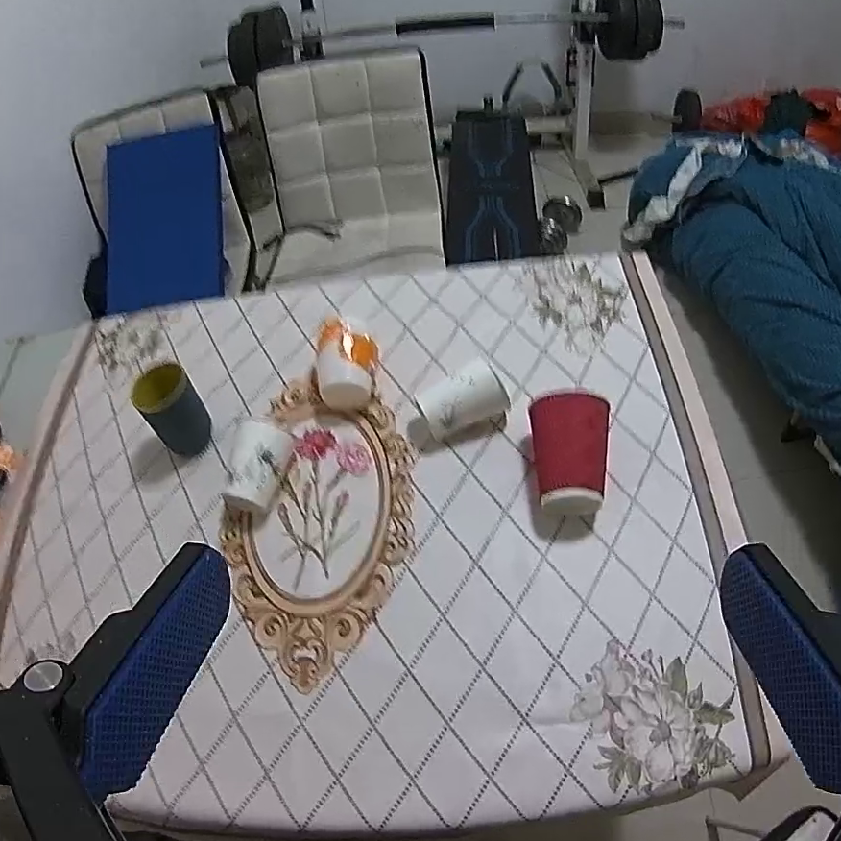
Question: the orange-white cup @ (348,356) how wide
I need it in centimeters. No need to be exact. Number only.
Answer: 7

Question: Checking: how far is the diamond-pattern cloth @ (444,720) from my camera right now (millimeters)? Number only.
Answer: 480

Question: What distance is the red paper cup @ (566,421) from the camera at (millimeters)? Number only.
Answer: 595

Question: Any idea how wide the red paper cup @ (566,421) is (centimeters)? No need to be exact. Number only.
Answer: 8

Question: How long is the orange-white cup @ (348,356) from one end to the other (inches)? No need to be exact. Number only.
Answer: 4

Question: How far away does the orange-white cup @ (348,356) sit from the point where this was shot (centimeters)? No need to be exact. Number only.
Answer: 67

